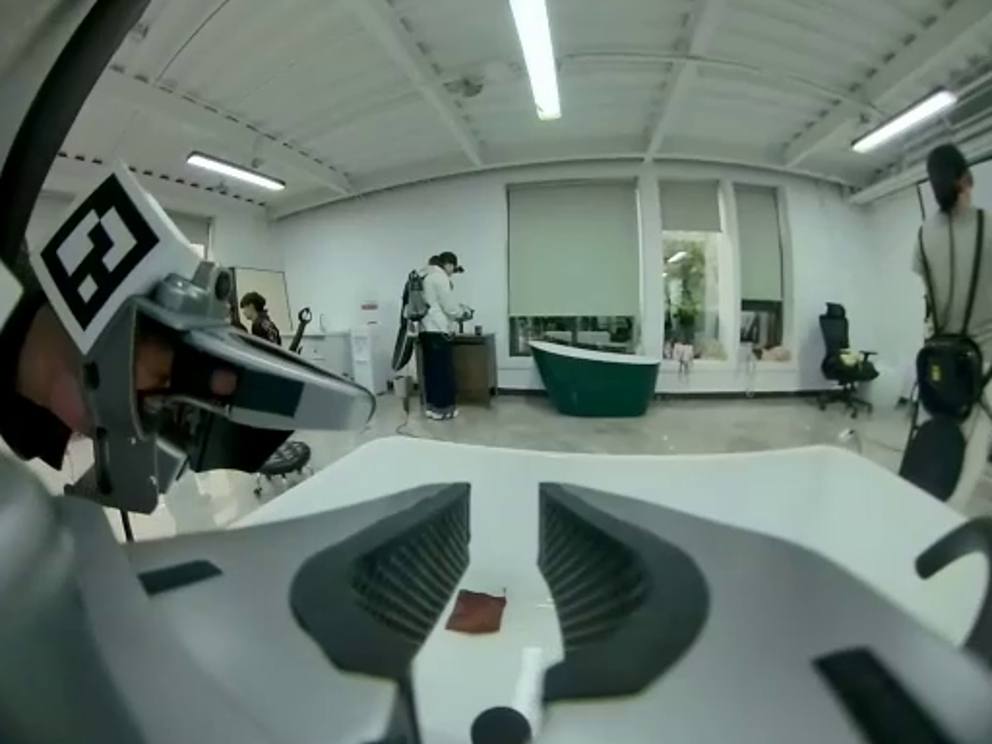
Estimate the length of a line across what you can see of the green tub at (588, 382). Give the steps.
True span ≈ 106.1 cm
Edges: (541, 376), (654, 393)
Apparent span = √((654 - 541)² + (393 - 376)²) = 114 px
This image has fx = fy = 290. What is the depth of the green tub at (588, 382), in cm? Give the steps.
Distance from the camera = focal length · true span / apparent span = 290 · 106.1 / 114 = 269.9 cm
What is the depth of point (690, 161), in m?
2.749
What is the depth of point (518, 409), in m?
2.884
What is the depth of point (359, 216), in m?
3.637
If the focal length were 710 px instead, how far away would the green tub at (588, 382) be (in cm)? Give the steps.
Distance from the camera = focal length · true span / apparent span = 710 · 106.1 / 114 = 660.8 cm
